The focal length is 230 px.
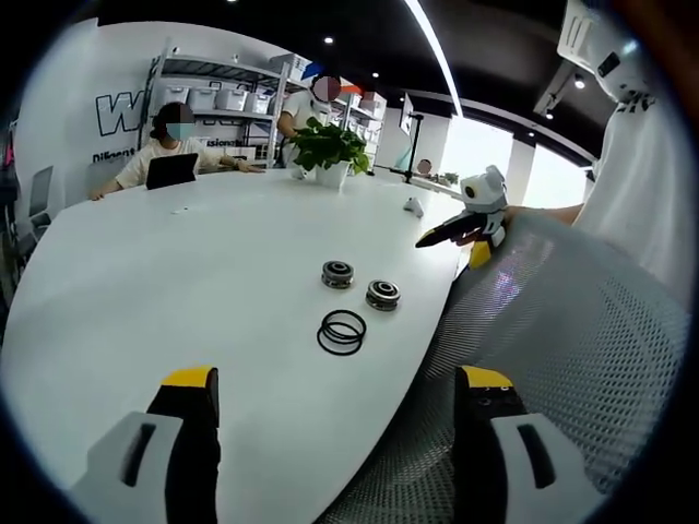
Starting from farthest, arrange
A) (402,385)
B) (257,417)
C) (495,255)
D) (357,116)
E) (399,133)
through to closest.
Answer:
(399,133) → (357,116) → (495,255) → (402,385) → (257,417)

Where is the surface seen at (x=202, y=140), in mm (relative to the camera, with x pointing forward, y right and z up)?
(1753, -1440, 1273)

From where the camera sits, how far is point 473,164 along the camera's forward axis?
462.0cm

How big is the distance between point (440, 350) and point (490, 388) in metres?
0.173

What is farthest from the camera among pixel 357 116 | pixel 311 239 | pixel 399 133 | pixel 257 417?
pixel 399 133

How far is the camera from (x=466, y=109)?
13.151ft

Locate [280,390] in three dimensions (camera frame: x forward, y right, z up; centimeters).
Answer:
(15.6, -5.0, -9.6)

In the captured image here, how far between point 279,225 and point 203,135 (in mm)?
2663

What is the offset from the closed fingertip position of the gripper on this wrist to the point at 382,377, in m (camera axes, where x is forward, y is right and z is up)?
(0.069, 0.030, -0.039)

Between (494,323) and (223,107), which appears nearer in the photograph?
(494,323)

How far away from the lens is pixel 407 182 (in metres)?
2.203

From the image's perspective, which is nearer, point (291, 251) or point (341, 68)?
point (291, 251)

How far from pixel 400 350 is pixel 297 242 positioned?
0.258 m

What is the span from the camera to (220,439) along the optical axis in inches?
4.14

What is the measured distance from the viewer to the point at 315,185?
963 mm

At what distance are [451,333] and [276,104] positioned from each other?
280.3cm

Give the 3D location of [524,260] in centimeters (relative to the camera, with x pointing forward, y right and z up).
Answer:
(24.3, 24.3, 0.8)

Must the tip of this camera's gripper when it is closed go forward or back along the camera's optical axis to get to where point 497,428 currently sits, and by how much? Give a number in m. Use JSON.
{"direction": "back", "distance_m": 0.064}

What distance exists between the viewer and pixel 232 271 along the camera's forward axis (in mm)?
283

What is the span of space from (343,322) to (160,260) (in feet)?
0.931

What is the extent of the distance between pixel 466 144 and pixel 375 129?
2.338 metres

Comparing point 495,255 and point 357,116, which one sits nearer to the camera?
point 495,255

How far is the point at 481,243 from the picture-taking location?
33.4cm

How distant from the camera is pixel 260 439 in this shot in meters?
0.115

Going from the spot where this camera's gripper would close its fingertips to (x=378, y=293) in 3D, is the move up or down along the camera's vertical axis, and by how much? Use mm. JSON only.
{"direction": "up", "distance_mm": 26}

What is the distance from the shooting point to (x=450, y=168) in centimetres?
492.5

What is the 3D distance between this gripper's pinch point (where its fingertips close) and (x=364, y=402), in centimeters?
6.8
